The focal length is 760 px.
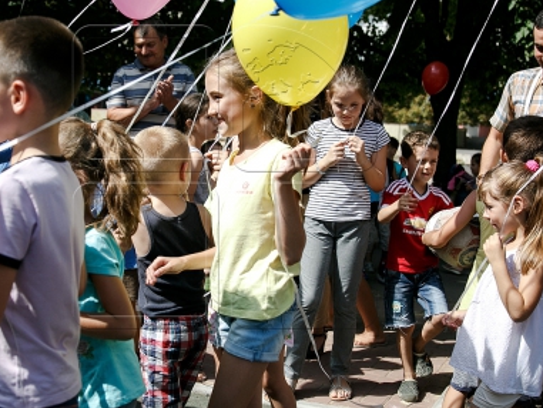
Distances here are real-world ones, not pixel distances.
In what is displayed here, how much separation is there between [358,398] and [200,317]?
1.92 m

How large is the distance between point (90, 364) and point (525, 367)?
179cm

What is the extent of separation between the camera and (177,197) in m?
2.83

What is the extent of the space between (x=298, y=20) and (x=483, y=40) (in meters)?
9.32

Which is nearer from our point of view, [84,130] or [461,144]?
[84,130]

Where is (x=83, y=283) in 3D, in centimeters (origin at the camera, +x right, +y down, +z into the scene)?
(-58, 24, 231)

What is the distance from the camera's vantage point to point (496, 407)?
3.17m

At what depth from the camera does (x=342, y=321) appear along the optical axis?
4531 mm

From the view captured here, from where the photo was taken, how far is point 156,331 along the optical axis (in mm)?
2849

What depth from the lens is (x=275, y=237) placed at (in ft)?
9.13

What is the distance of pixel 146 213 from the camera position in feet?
9.29

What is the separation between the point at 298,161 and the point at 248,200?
35 centimetres

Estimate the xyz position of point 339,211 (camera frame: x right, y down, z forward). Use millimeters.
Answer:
(404, 45, 4538)

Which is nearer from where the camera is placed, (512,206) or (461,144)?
(512,206)

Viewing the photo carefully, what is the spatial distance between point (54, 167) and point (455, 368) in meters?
2.25

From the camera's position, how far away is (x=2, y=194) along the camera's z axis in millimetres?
1747

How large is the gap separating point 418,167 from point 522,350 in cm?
184

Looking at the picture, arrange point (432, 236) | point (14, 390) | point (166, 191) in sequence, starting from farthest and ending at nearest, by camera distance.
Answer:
1. point (432, 236)
2. point (166, 191)
3. point (14, 390)

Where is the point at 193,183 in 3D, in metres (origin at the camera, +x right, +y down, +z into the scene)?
(-0.31, -0.08, 2.98)

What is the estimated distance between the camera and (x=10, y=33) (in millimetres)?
1852

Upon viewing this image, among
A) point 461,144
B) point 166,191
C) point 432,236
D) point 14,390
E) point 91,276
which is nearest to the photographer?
point 14,390

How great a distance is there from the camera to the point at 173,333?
2.84m
